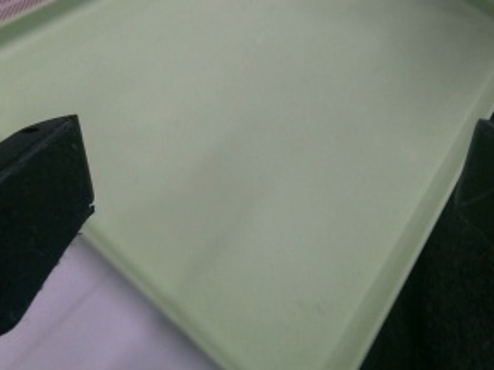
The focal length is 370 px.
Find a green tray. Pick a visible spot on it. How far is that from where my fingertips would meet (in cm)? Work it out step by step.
Where the fingertips would meet: pixel (265, 148), depth ≈ 10.8 cm
Green tray: pixel (277, 84), depth ≈ 25.2 cm
Ahead = object depth − fingertip depth = 25.2 − 10.8 = 14.4 cm
Right of the fingertips ≈ 1.4 cm
Down from the fingertips ≈ -5.0 cm
Total distance = √(ahead² + right² + down²) = √(14.4² + 1.4² + (-5.0)²) = 15.3 cm
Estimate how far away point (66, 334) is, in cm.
16.2
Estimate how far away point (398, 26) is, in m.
0.310
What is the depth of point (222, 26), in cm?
26.7
